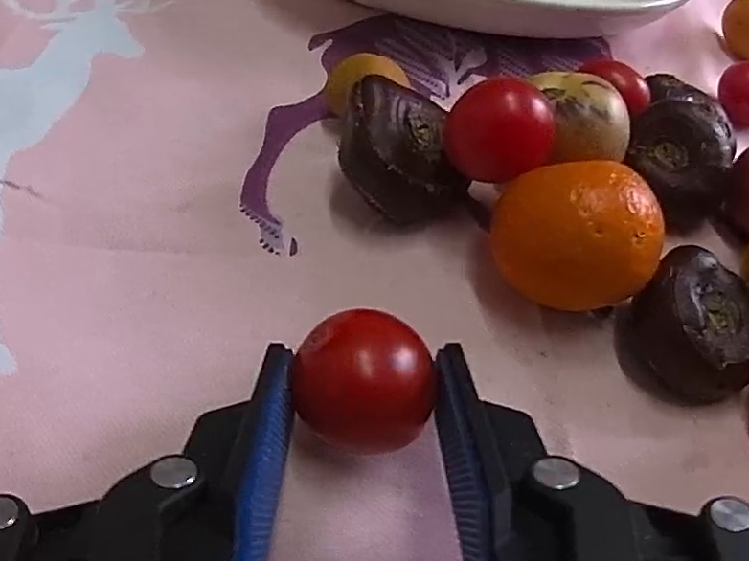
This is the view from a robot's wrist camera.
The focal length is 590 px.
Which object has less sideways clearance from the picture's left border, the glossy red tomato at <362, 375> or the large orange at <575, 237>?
the glossy red tomato
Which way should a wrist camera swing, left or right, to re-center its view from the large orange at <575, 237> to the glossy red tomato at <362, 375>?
left
